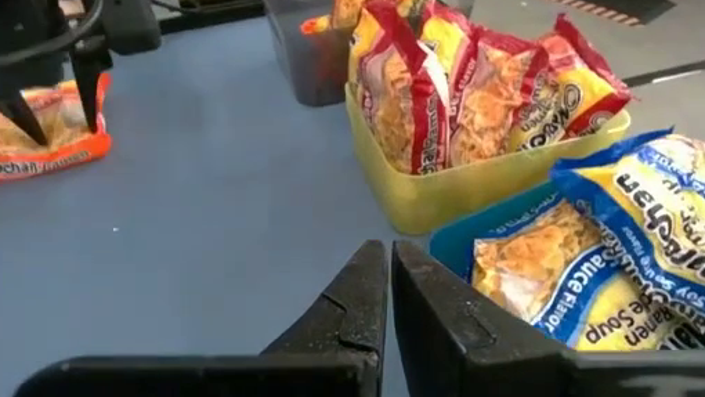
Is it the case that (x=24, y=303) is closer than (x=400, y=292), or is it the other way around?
(x=400, y=292)

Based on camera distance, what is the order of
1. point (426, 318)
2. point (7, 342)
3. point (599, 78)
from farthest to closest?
1. point (599, 78)
2. point (7, 342)
3. point (426, 318)

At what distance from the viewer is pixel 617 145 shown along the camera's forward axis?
0.251 metres

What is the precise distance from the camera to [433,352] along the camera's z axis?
0.240 ft

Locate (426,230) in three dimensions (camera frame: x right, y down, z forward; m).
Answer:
(0.053, 0.023, 0.324)

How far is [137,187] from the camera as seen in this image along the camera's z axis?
0.370m

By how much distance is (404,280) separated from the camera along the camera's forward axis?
8.8cm

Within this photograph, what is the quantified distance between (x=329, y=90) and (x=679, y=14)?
2.862 m

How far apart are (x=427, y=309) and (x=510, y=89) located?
0.262 m

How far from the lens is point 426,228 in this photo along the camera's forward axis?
0.324 m

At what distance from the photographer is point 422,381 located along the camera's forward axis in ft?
0.263

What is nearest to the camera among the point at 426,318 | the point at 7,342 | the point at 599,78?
the point at 426,318

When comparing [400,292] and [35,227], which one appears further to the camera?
[35,227]

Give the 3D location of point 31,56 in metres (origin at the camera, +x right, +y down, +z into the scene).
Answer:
(-0.195, -0.086, 0.270)

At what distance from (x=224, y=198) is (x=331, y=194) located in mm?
85

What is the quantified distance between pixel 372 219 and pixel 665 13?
292.3cm

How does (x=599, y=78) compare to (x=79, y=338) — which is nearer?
(x=79, y=338)

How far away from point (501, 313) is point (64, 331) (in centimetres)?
29.8

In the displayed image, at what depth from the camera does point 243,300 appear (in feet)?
0.962

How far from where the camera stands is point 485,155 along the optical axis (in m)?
0.311

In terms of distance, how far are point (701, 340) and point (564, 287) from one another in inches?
2.61

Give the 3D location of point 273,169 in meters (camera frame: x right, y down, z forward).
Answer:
(-0.067, -0.025, 0.383)

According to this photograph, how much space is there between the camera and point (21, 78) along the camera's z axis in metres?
0.283
